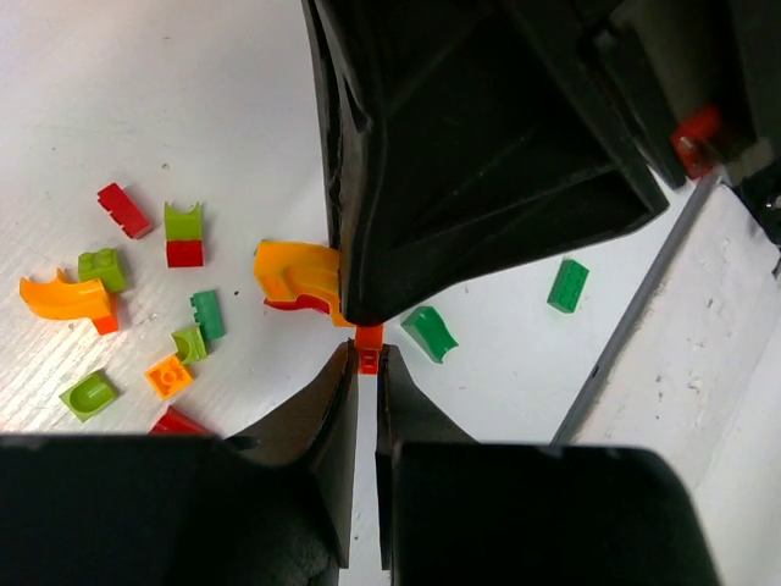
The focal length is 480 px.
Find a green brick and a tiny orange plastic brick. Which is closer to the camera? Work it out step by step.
Green brick: at (570, 280), depth: about 31.0 cm
Tiny orange plastic brick: at (169, 377), depth: about 22.5 cm
Comparison: 22.5 < 31.0
Closer: tiny orange plastic brick
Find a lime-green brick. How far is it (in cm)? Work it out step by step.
Pixel: (183, 225)
Edge pixels: (164, 222), (201, 222)
Size in pixels = 201 - 164 = 37 px
True size: about 1.6 cm
Depth = focal length * true size / size in pixels = 480 * 1.6 / 37 = 20.8 cm
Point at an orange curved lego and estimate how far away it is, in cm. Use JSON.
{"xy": [57, 299], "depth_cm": 20.1}
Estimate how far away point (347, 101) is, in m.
0.07
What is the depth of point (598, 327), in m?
0.33
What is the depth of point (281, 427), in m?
0.08
